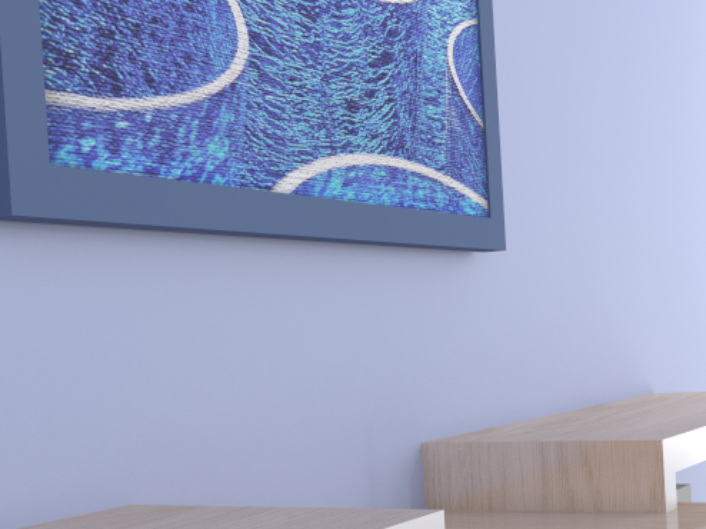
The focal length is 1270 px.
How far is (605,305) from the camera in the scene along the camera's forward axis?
3.12m

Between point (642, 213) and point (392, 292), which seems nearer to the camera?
point (392, 292)

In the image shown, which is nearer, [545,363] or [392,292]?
[392,292]

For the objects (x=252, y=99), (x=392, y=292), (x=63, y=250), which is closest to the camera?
(x=63, y=250)

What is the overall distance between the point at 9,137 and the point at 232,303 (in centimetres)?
50

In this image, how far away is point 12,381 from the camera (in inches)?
59.4

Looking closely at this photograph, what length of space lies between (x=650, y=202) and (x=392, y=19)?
151 centimetres

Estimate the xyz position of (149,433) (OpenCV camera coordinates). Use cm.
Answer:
(-27, 22, 169)

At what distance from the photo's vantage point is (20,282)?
1.53m

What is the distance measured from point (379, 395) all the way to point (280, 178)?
0.49 metres

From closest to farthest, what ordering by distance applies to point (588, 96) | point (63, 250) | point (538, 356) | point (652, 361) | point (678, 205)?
point (63, 250), point (538, 356), point (588, 96), point (652, 361), point (678, 205)

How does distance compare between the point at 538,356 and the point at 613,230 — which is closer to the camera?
the point at 538,356

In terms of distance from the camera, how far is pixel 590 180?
122 inches

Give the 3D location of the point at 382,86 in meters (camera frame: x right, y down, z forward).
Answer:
(0.05, -0.29, 2.14)

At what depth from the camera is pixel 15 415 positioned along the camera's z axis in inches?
59.3

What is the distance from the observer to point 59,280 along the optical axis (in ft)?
5.20

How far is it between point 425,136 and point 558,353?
2.66 feet

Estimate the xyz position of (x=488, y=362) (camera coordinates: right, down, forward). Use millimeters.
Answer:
(273, 198, 2550)

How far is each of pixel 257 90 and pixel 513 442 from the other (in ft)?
2.55

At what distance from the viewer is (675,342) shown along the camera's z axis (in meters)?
3.57

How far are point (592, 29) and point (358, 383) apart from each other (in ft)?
4.70

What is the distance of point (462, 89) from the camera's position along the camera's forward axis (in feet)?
7.84

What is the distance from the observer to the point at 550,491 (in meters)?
2.16
